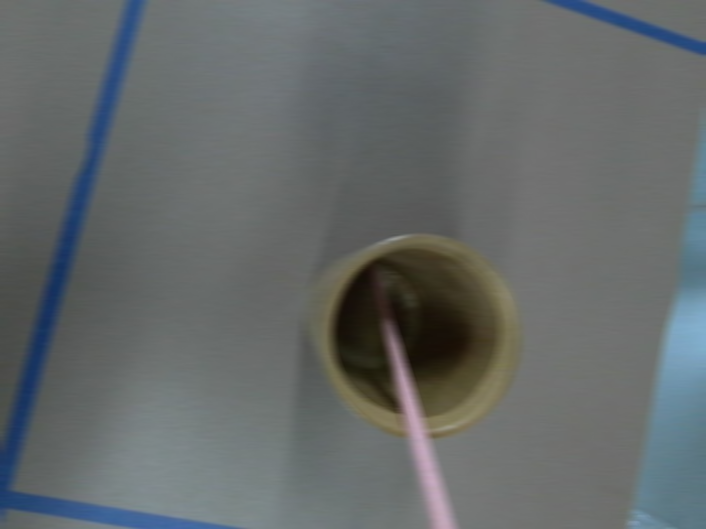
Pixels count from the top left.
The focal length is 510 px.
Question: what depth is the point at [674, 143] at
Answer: 14.5 in

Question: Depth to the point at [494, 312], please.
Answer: 8.5 in

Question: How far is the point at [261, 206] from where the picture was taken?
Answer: 12.6 in

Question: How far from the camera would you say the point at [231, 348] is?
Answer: 12.4 in

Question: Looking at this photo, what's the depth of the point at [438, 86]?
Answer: 13.5 in

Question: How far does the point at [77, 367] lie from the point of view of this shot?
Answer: 11.8 in

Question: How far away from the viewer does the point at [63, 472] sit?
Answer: 11.7 in

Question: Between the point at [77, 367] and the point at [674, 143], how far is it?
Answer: 16.8 in

